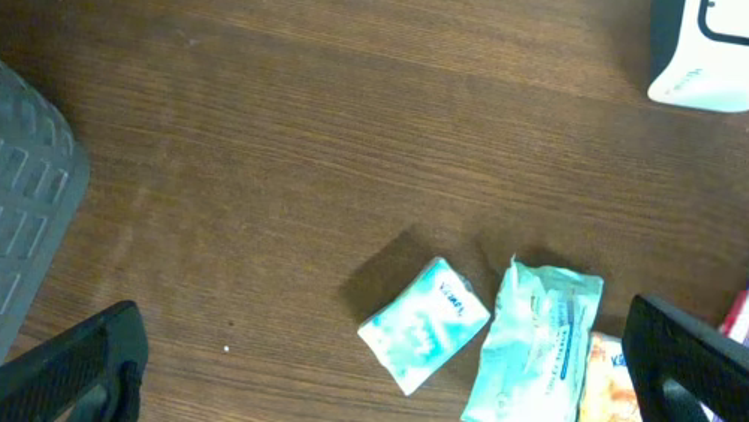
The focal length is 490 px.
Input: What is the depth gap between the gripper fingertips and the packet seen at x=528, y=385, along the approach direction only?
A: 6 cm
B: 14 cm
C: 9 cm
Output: B
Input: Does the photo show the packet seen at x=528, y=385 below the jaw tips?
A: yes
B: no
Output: A
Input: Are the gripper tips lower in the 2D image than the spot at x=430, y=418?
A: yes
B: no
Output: B
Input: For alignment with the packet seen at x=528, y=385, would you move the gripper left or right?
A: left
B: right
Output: B
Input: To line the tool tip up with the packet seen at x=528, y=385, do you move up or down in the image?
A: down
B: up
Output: A
